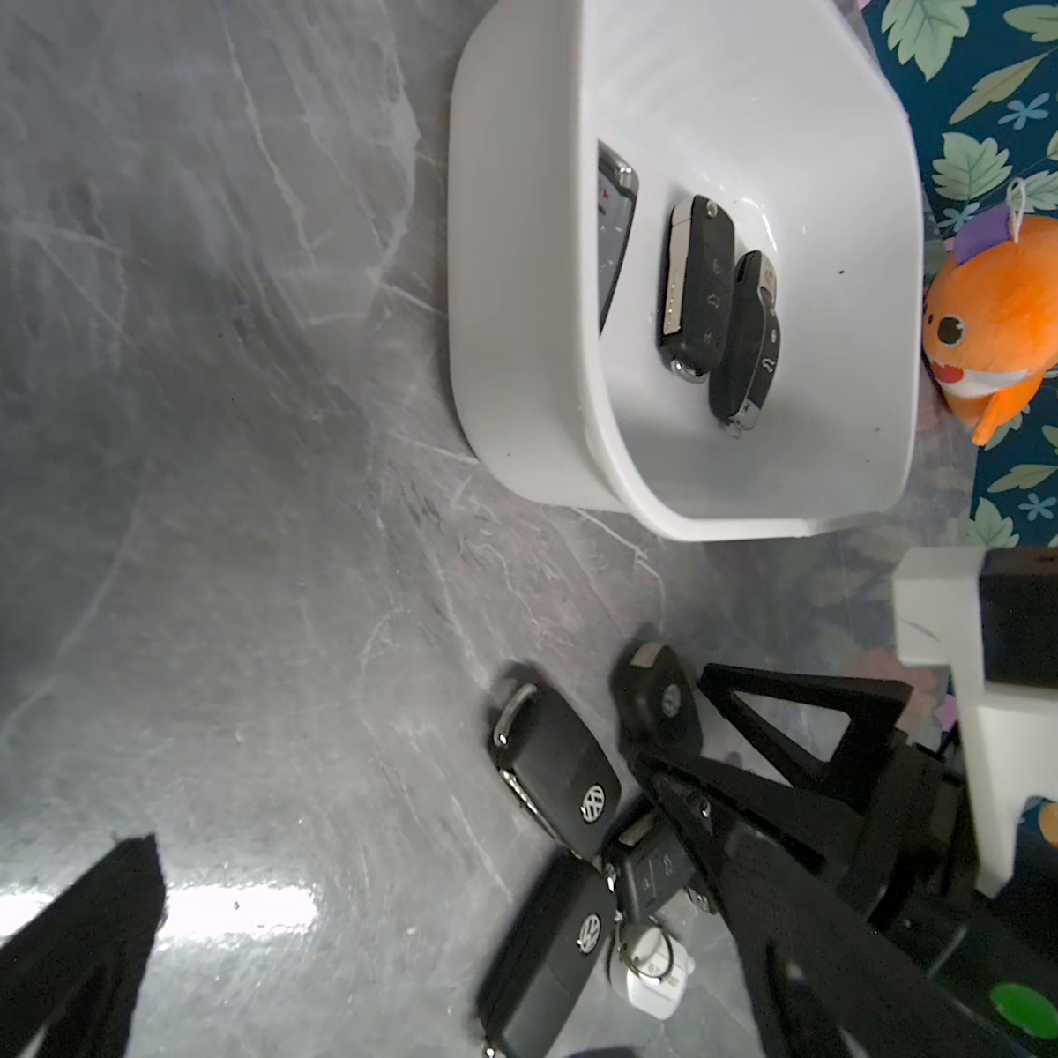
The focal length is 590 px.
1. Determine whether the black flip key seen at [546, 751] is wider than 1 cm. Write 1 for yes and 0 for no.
1
